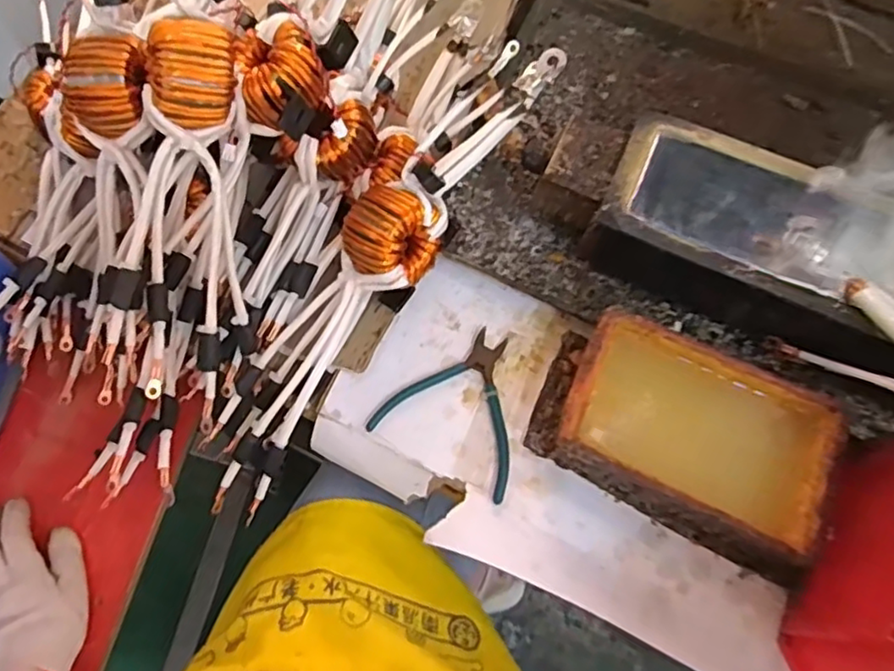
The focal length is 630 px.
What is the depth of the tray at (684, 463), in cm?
51.8
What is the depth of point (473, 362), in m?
0.55
